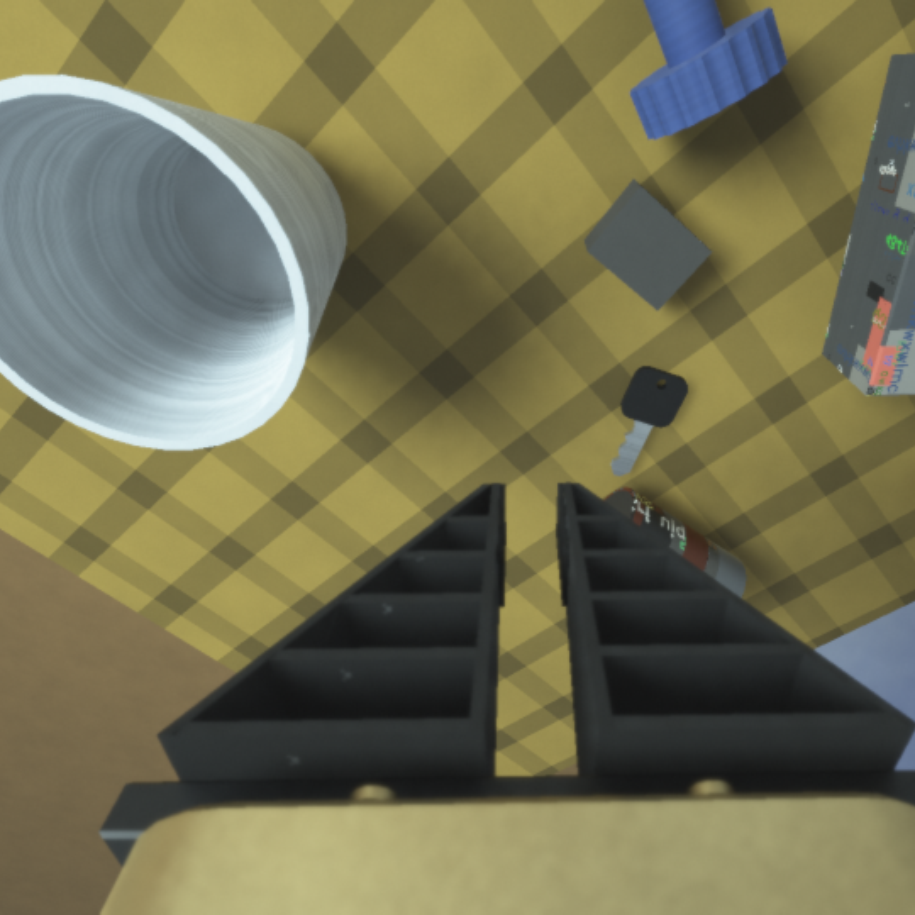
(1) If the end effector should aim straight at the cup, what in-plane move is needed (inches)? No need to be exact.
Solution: left: 5, up: 1
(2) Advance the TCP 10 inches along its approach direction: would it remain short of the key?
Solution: No
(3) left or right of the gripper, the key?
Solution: right
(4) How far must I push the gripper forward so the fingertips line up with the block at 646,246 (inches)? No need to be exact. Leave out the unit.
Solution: 4
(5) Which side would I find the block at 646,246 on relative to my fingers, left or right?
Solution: right
